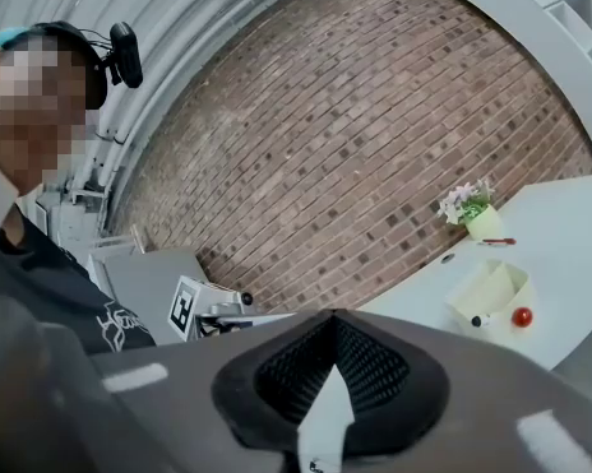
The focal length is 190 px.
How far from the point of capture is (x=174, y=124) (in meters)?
1.124

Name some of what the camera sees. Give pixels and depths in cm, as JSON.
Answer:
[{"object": "holder", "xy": [486, 292], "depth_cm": 21.8}]

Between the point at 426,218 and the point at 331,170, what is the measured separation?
0.432 meters

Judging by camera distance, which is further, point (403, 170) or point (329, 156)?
point (329, 156)

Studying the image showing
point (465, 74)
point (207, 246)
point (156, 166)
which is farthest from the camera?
point (156, 166)

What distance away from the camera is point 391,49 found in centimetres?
55.0

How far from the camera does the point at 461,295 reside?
0.825ft

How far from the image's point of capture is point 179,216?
116.3cm

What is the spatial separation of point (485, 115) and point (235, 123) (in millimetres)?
1180

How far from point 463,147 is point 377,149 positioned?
355 mm

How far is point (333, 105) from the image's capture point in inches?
27.61

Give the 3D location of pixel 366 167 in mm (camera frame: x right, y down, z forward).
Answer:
(274, -271, 689)

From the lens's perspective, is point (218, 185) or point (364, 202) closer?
point (364, 202)

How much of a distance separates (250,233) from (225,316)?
2.499ft

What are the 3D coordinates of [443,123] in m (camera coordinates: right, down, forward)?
(0.562, -0.440, 0.533)

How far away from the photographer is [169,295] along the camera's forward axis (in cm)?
80.6

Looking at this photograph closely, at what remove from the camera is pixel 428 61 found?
19.61 inches

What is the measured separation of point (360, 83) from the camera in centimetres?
63.8
